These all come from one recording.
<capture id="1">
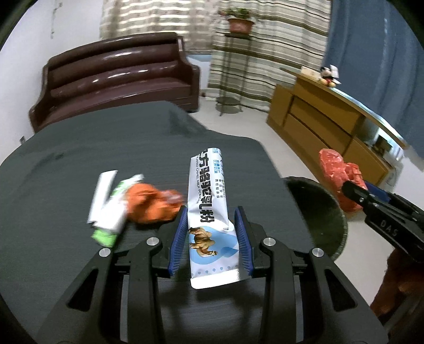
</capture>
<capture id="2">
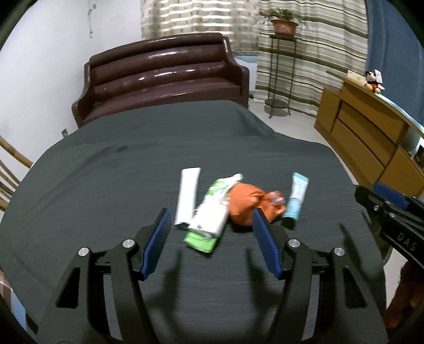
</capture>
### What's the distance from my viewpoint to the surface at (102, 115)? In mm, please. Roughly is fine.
1205

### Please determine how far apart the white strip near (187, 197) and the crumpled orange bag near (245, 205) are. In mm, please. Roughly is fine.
71

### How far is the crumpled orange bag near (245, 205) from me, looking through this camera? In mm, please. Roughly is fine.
145

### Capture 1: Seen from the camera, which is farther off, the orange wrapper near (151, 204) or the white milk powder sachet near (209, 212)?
orange wrapper

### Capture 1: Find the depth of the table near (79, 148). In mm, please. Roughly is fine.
240

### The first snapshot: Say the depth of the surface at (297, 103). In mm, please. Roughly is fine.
1180

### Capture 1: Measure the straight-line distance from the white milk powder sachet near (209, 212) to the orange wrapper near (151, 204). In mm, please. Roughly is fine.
72

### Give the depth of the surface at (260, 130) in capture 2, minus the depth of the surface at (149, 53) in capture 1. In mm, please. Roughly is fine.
-1077

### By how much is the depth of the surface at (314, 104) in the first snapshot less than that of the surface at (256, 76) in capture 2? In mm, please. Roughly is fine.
903

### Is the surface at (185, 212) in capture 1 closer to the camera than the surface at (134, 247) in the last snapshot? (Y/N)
N

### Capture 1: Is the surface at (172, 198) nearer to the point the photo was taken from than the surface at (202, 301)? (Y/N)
N

